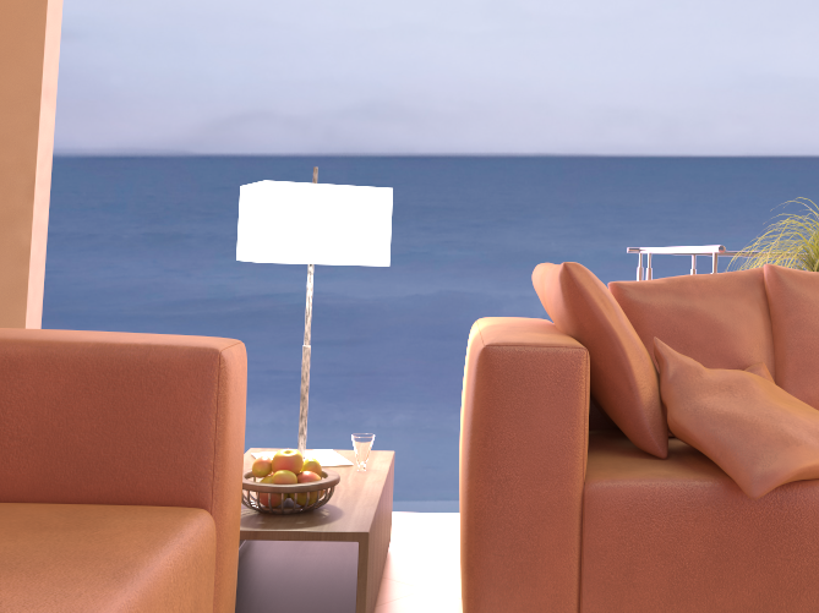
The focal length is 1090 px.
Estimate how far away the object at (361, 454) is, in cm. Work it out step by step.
Opposite edges: (360, 433), (362, 471)
True size: about 10.1 cm
Size in the image = sqrt((362 - 360)^2 + (471 - 433)^2) = 38 px
Depth = focal length * true size / size in the image = 1090 * 10.1 / 38 = 289.7 cm
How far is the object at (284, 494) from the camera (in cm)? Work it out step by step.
Opposite edges: (242, 484), (339, 481)
True size: about 21.6 cm
Size in the image = sqrt((339 - 242)^2 + (484 - 481)^2) = 97 px
Depth = focal length * true size / size in the image = 1090 * 21.6 / 97 = 242.7 cm
